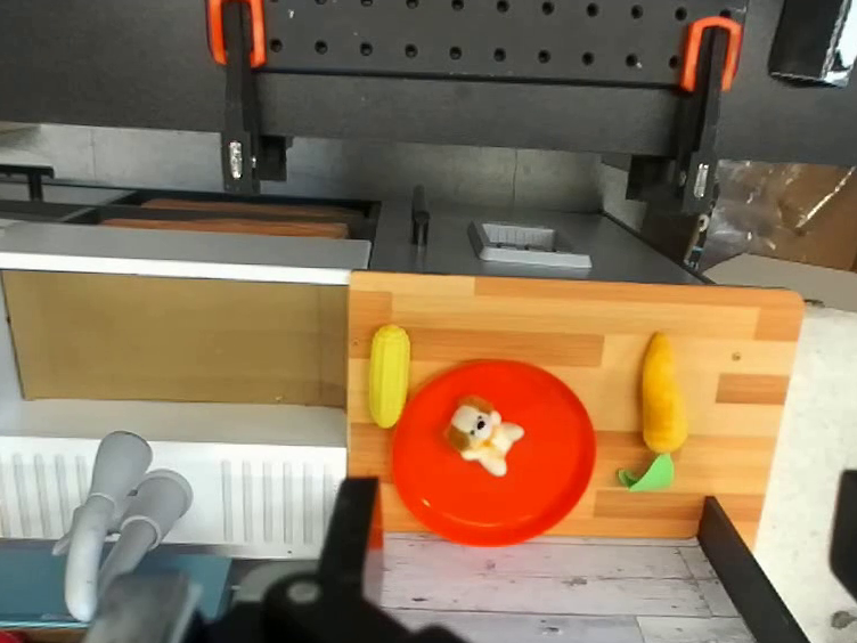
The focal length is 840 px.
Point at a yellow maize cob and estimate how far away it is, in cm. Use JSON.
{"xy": [389, 375], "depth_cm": 67.0}
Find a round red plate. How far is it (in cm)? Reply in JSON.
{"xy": [527, 503], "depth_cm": 73.8}
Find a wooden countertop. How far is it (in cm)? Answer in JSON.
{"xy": [731, 332], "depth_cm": 71.0}
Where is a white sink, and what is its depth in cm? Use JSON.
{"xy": [241, 421], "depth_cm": 79.7}
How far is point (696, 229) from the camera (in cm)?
86.9
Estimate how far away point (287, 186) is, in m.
1.220
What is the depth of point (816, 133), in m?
0.511
